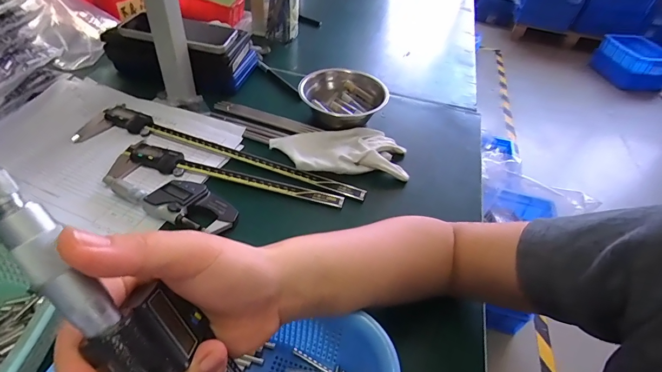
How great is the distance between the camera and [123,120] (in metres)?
0.50

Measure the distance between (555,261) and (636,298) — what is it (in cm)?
4.7

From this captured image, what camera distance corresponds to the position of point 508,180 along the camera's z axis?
3.412ft

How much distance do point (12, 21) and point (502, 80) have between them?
85.06 inches

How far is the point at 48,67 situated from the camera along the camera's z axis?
1.835 feet

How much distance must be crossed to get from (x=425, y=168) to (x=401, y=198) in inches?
2.49

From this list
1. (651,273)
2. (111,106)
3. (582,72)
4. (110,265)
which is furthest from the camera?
(582,72)

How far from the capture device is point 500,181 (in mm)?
1033

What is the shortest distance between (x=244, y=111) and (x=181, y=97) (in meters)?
0.09

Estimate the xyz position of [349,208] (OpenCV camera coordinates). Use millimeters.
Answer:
(22, 27, 441)

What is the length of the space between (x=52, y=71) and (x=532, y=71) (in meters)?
2.31

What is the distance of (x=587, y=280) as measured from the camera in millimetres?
226

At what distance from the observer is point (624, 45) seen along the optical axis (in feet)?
7.03

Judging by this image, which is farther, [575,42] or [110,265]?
[575,42]

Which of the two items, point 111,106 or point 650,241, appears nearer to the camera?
point 650,241

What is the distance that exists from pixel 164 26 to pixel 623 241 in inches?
20.18

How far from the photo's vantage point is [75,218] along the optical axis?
1.275 ft

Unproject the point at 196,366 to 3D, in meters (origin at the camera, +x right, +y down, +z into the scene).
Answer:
(-0.064, 0.085, 0.173)

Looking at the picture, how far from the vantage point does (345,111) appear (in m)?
0.54

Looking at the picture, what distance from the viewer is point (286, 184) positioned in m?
0.45

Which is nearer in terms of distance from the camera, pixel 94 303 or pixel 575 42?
pixel 94 303

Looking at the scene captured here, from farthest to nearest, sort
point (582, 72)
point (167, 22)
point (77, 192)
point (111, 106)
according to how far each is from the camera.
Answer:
1. point (582, 72)
2. point (111, 106)
3. point (167, 22)
4. point (77, 192)

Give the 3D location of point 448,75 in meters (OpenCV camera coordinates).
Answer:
(0.219, -0.206, 0.688)
